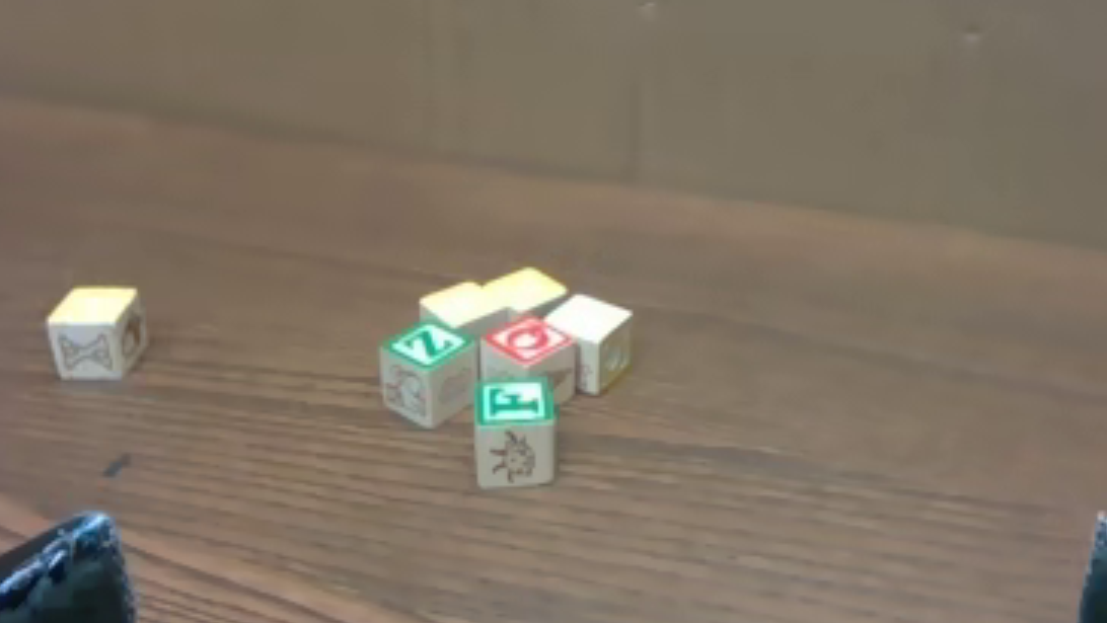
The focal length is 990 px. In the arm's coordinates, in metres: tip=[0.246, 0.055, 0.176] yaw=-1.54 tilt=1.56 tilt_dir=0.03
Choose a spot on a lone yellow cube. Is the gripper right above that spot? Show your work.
Lone yellow cube: pixel (95, 332)
Spot straight below the gripper: below the image
Error right in the image ≈ -0.219 m
Error up in the image ≈ 0.295 m
Image right, in the arm's axes = (cos(yaw), sin(yaw)) = (cos(-1.54), sin(-1.54)) = (0.031, -1.000)
Image up, in the arm's axes = (-sin(yaw), cos(yaw)) = (1.000, 0.031)
Move = error right × image right + error up × image up = -0.219 × (0.031, -1.000) + 0.295 × (1.000, 0.031) = (0.288, 0.228) m
Goal = tip + move = (0.246, 0.055) + (0.288, 0.228) = (0.534, 0.283) m
Length of the move = √(0.288² + 0.228²) = 0.367 m
Lined up (within 0.02 m)? 0.367 ≥ 0.02, so no
